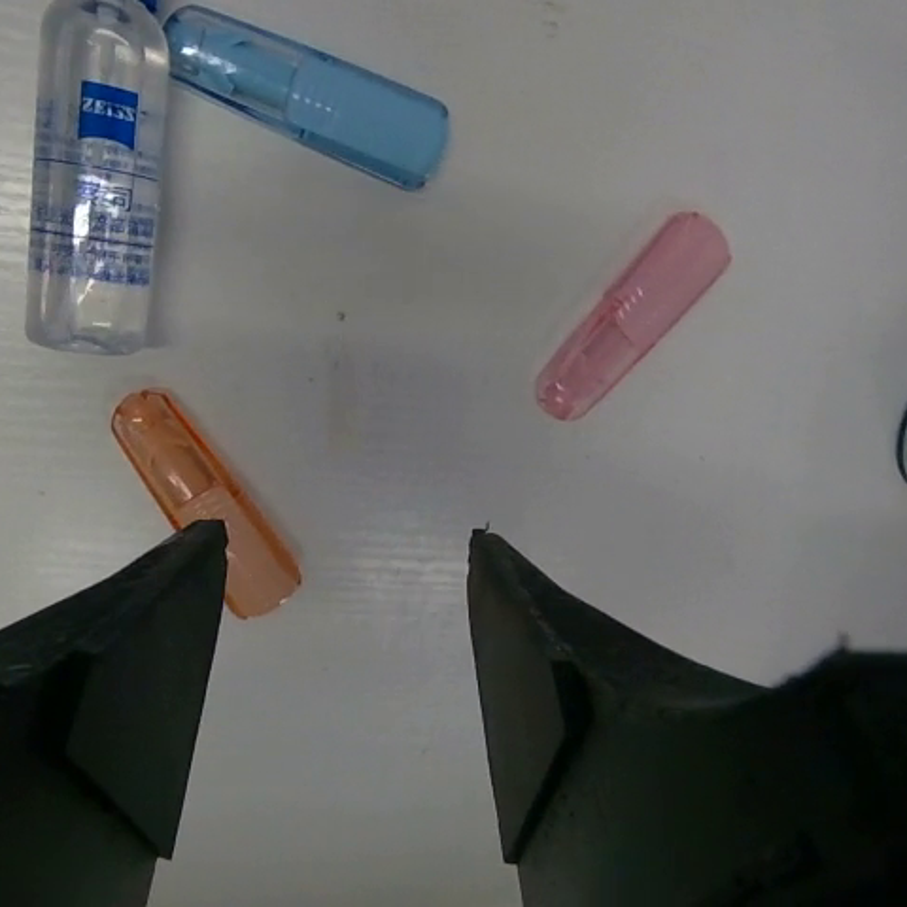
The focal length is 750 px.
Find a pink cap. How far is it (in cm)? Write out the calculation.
Location: (635, 314)
Edges: (549, 415), (714, 223)
Apparent size = √((714 − 549)² + (415 − 223)²) = 253 px
Real size ≈ 8.7 cm
Depth = focal length × real size / apparent size = 750 × 8.7 / 253 = 25.8 cm
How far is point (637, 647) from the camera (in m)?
0.09
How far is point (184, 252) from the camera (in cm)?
22.4
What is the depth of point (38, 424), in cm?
22.8
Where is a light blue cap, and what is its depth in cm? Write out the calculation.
Location: (310, 119)
Edges: (285, 133), (320, 51)
Apparent size = √((320 − 285)² + (133 − 51)²) = 89 px
Real size ≈ 2.4 cm
Depth = focal length × real size / apparent size = 750 × 2.4 / 89 = 20.2 cm
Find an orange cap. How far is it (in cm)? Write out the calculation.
Location: (205, 501)
Edges: (131, 395), (279, 605)
Apparent size = √((279 − 131)² + (605 − 395)²) = 257 px
Real size ≈ 8.4 cm
Depth = focal length × real size / apparent size = 750 × 8.4 / 257 = 24.5 cm
